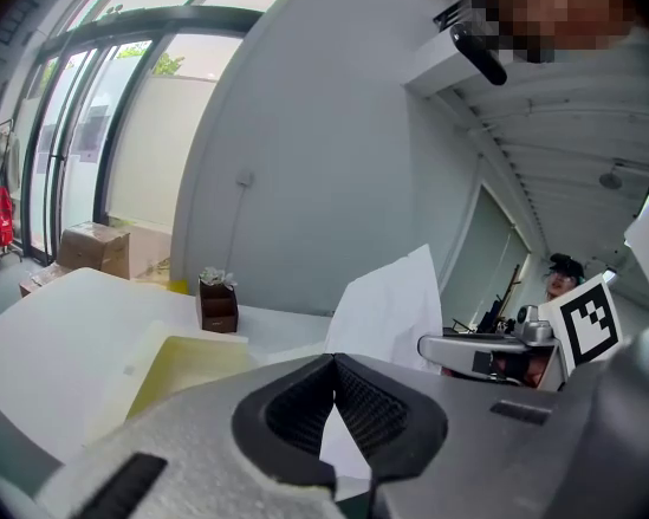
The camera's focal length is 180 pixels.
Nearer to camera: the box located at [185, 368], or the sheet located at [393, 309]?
sheet
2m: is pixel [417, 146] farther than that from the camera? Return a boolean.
False
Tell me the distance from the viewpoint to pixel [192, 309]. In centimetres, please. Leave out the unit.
50.2
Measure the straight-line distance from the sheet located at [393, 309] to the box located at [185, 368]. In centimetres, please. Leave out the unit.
43.7
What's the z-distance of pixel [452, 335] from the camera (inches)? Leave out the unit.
6.3
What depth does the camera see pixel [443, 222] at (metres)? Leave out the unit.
1.427
